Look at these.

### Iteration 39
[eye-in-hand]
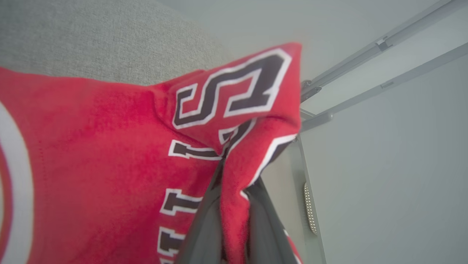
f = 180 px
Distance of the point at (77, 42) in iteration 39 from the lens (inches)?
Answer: 5.9 in.
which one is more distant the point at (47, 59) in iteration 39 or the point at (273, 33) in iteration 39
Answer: The point at (273, 33) in iteration 39.

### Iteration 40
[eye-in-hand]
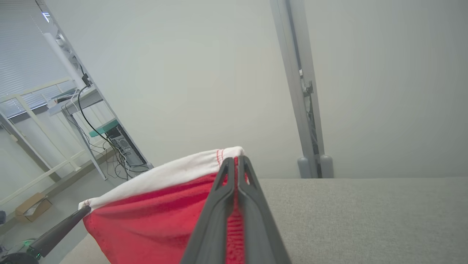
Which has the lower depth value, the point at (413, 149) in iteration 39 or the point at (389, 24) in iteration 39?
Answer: The point at (413, 149) in iteration 39.

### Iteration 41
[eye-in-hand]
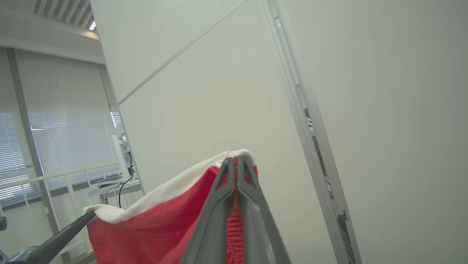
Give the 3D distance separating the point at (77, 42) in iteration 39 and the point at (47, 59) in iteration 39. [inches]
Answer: 1.1 in.
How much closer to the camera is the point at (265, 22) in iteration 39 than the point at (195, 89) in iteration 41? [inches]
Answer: 8.7 in.

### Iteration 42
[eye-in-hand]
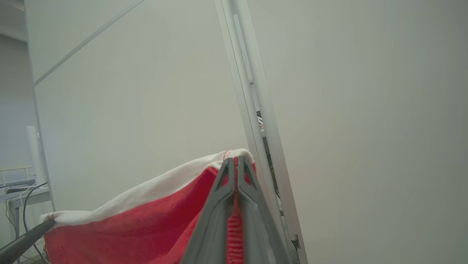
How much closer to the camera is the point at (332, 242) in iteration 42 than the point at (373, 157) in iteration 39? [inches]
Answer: 6.8 in.
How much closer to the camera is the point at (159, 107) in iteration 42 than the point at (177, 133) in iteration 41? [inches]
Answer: 12.6 in.
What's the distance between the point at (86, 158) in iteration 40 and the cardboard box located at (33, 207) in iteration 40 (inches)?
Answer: 25.1 in.
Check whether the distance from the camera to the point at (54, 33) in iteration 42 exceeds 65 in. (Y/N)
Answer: N.
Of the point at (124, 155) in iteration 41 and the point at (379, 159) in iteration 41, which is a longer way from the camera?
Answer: The point at (124, 155) in iteration 41.
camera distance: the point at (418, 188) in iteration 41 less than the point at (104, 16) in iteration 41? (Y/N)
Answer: Y.
